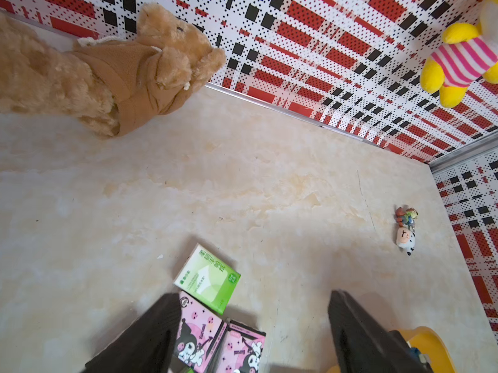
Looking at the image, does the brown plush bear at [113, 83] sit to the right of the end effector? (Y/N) N
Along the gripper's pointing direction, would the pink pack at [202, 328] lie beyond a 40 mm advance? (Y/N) Y
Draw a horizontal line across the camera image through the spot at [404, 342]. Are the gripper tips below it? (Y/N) N.
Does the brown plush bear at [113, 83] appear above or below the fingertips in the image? In the image, the brown plush bear at [113, 83] is above the fingertips.
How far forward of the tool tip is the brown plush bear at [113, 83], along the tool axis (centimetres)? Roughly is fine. Only counting the approach direction, the brown plush bear at [113, 83] is forward of the fingertip plane by 20 cm.
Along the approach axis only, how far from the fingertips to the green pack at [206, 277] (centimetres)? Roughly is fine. The fingertips would draw even with the green pack at [206, 277] after a forward move of 13 cm.
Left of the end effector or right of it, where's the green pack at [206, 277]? The lateral correction needed for the green pack at [206, 277] is to the left.
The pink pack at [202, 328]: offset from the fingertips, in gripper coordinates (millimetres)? The fingertips will meet the pink pack at [202, 328] after a gripper-frame move of 61 mm to the left, 169 mm down and 88 mm forward.
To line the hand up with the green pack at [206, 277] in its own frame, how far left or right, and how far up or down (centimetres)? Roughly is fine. The in-plane displacement from the gripper axis to the green pack at [206, 277] amounts to 6 cm to the left and 14 cm down.
